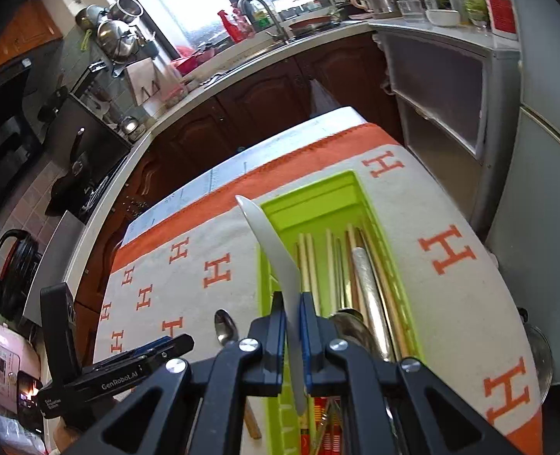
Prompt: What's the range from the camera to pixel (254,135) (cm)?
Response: Approx. 102.2 centimeters.

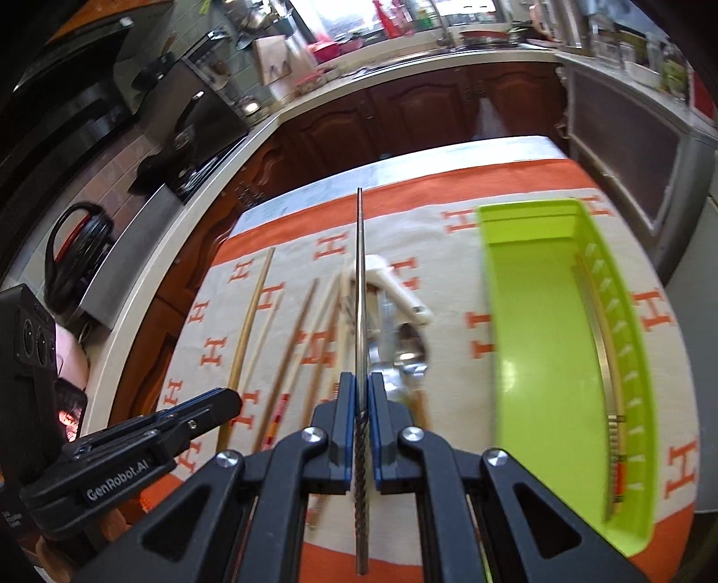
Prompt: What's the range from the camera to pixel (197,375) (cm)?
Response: Approx. 33.4 centimeters.

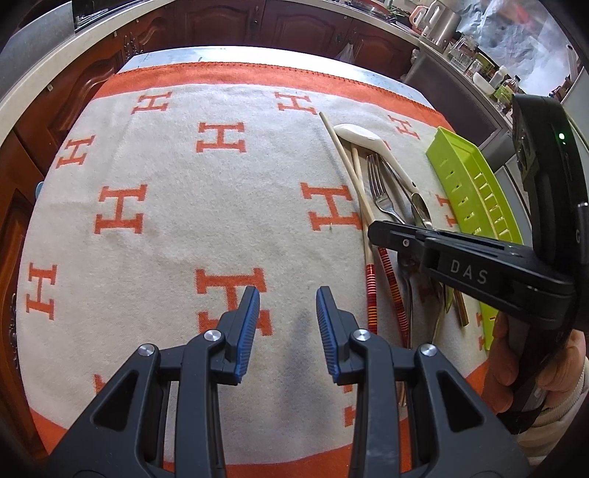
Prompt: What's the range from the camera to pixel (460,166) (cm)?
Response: Approx. 20.9 centimeters.

